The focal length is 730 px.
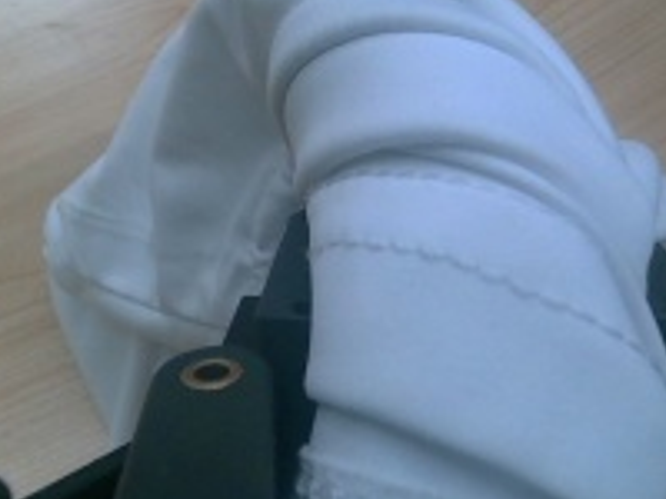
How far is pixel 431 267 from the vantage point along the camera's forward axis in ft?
0.238

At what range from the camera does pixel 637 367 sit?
2.75 inches

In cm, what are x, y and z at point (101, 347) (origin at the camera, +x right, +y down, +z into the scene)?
(-5.9, 2.5, 19.2)

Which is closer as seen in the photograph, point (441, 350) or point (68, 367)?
point (441, 350)

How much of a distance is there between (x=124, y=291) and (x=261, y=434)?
118 millimetres

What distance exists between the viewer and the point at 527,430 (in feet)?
0.211

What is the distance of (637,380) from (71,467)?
0.158 meters

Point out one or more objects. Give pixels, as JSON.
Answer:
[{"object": "white cloth", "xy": [437, 217]}]

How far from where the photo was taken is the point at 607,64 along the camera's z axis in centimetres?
27.7

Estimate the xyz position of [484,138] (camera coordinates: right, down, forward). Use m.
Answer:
(0.017, -0.013, 0.080)

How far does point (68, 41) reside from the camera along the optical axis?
0.256m

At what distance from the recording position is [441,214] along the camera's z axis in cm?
7.6

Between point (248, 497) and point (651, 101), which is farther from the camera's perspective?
point (651, 101)

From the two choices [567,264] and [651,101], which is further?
[651,101]

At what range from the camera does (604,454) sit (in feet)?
0.211

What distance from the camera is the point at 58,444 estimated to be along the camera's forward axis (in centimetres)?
19.1

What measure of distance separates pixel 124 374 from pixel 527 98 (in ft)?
0.457
